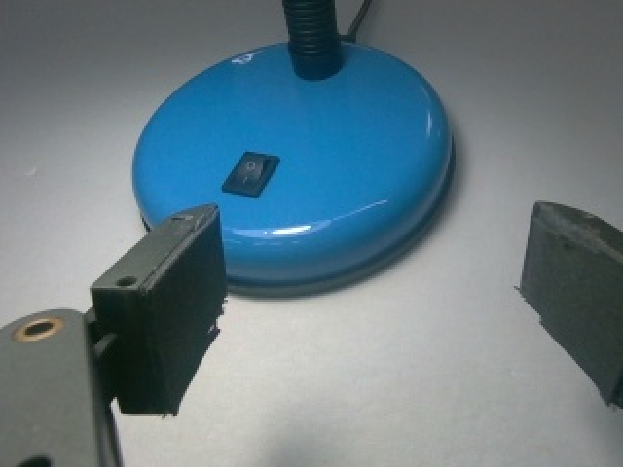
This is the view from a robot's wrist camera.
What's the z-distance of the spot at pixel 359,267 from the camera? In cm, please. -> 15.4 centimetres.
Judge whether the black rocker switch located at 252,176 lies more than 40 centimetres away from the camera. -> No.
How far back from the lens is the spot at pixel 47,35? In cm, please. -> 31.9 centimetres.
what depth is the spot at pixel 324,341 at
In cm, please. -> 14.5 centimetres.
